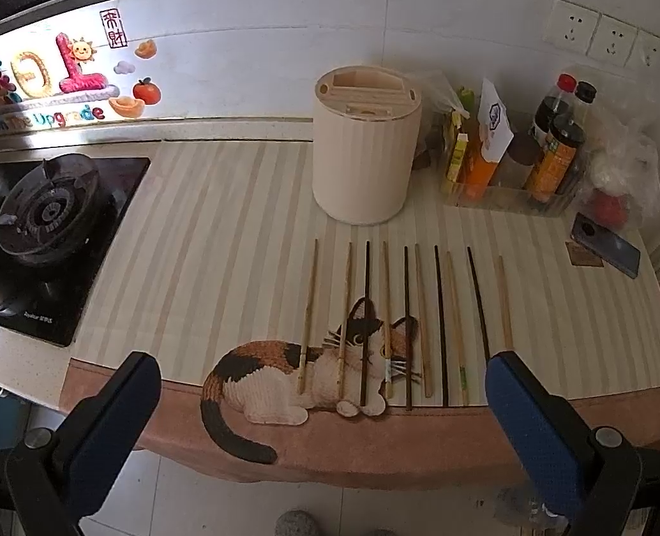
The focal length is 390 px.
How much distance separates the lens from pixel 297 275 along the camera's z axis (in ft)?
1.88

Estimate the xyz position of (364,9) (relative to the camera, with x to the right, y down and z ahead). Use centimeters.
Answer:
(5.5, -39.0, 50.0)

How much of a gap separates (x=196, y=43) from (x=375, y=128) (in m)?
0.37

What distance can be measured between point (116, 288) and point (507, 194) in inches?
26.15

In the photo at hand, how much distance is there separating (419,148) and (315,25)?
276 mm

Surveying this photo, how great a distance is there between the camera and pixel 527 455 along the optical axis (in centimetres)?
8.8

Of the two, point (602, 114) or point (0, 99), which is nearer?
point (602, 114)

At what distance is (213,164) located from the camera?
0.70 meters

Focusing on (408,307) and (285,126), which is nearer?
(408,307)

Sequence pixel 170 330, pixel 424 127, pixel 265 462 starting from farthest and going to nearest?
pixel 424 127 > pixel 170 330 > pixel 265 462

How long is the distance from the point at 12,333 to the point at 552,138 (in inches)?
37.29

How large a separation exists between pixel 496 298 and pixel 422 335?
0.14 metres

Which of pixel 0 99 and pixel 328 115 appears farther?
pixel 0 99

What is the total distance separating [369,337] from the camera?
520mm

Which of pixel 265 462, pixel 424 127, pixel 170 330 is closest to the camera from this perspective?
pixel 265 462

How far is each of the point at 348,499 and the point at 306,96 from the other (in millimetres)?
1104

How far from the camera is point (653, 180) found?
1.626 ft

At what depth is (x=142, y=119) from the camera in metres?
0.71

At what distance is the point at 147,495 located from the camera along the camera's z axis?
1013mm

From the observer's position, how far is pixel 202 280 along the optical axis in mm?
565

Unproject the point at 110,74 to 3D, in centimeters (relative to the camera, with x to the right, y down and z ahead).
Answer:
(-42.9, -37.1, 60.8)

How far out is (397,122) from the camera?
45.7 centimetres

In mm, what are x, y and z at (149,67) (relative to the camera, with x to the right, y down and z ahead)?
(-335, -366, 600)
